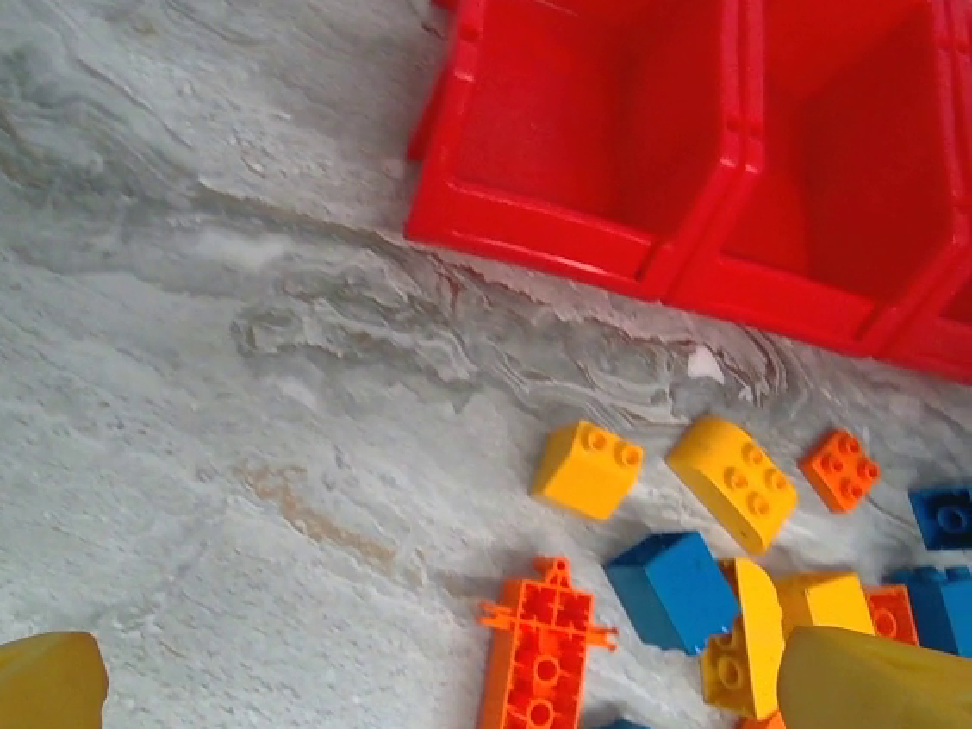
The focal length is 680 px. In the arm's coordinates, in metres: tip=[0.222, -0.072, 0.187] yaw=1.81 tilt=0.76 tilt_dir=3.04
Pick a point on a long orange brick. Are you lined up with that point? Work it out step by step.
Long orange brick: at (533, 698)
Spot straight below the gripper: (297, 621)
Error right in the image ~ 0.088 m
Error up in the image ~ -0.029 m
Image right, in the arm's axes = (cos(yaw), sin(yaw)) = (cos(1.81), sin(1.81)) = (-0.237, 0.972)
Image up, in the arm's axes = (-sin(yaw), cos(yaw)) = (-0.972, -0.237)
Move = error right * image right + error up * image up = 0.088 * (-0.237, 0.972) + (-0.029) * (-0.972, -0.237) = (0.007, 0.092) m
Goal = tip + move = (0.222, -0.072) + (0.007, 0.092) = (0.229, 0.020) m
Distance to move = sqrt(0.007**2 + 0.092**2) = 0.092 m
Lined up (within 0.02 m)? 0.092 >= 0.02, so no
